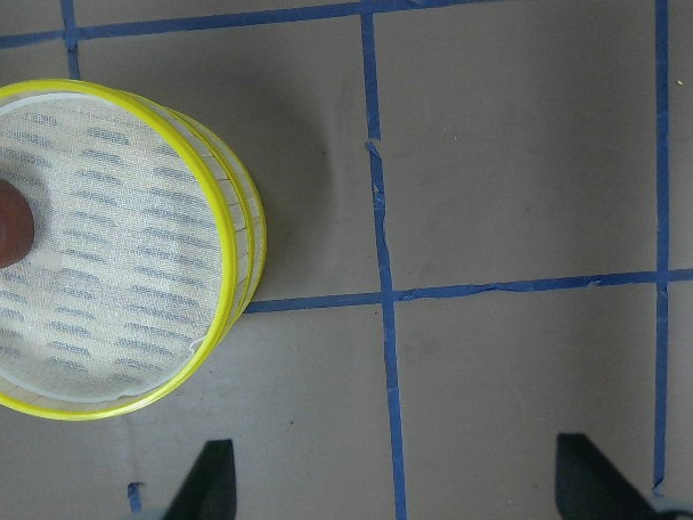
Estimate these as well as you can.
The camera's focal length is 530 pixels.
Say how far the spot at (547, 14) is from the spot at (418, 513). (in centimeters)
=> 44.7 centimetres
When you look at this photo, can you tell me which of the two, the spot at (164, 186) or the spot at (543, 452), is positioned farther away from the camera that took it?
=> the spot at (543, 452)
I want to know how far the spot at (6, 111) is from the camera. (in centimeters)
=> 34.1 centimetres
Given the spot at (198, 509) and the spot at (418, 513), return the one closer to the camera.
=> the spot at (198, 509)
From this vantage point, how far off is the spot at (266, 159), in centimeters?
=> 44.5 centimetres
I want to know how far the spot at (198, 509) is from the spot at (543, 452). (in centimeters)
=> 43.8 centimetres
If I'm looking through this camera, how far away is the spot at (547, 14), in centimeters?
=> 42.1 centimetres
